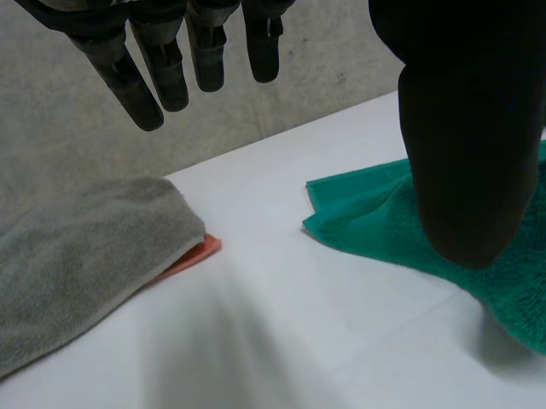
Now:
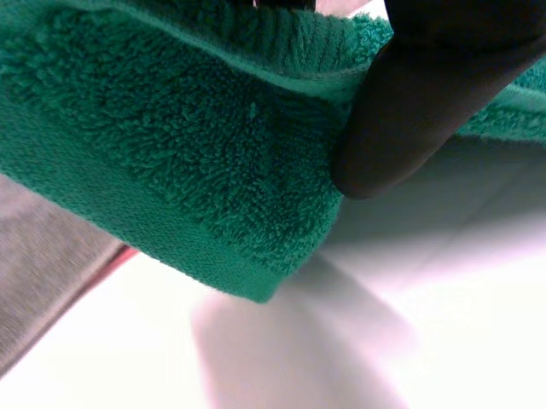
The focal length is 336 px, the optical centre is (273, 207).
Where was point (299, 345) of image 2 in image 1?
[305, 364]
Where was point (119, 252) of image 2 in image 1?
[173, 266]
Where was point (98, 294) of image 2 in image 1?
[154, 295]
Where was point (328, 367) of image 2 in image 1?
[324, 383]
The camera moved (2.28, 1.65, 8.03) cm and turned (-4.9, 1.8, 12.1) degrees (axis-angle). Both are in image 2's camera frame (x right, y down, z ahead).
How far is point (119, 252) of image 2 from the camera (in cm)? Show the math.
Same point in image 1: (173, 266)
Lens distortion: small
Without the rotation = (173, 266) rotated by (4.9, -1.8, -12.1) degrees = (175, 258)
Parallax in x = 175 − 119 = 56 px
Pixels from centre = 175 − 273 = -98 px
Depth = (focal length × move right − pixels from centre × move ahead) / parallax = (336 × 2.28 − (-98) × 8.03) / 56 = (766.08 − (-786.94)) / 56 = 1553.02 / 56 = 27.7 cm
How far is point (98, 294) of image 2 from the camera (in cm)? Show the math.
Same point in image 1: (154, 295)
Lens distortion: small
Without the rotation = (154, 295) rotated by (4.9, -1.8, -12.1) degrees = (163, 290)
Parallax in x = 163 − 98 = 65 px
Pixels from centre = 163 − 273 = -110 px
Depth = (focal length × move right − pixels from centre × move ahead) / parallax = (336 × 2.28 − (-110) × 8.03) / 65 = (766.08 − (-883.3)) / 65 = 1649.38 / 65 = 25.4 cm
